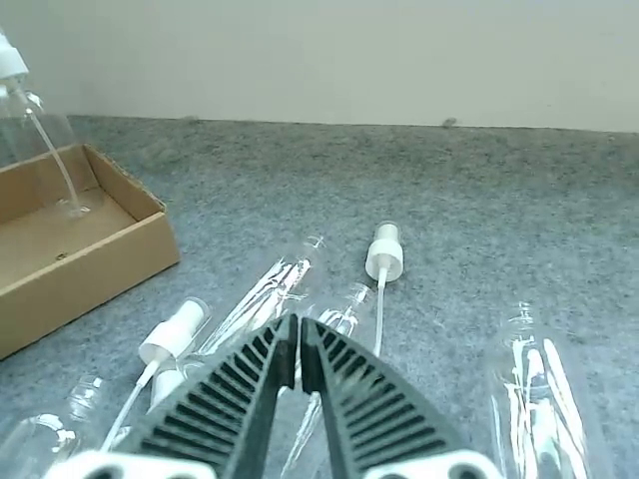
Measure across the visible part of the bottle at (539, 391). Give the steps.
Physical span ≈ 4.6 cm
Endpoints: (491, 396), (586, 388)
Apparent span = √((586 - 491)² + (396 - 388)²) = 95 px
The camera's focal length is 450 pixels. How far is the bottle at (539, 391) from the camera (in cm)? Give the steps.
Distance = focal length · physical span / apparent span = 450 · 4.6 / 95 = 21.8 cm
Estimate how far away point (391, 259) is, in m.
0.271
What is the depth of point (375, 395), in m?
0.095
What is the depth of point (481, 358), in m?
0.234
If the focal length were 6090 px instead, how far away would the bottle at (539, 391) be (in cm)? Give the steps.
Distance = focal length · physical span / apparent span = 6090 · 4.6 / 95 = 294.9 cm
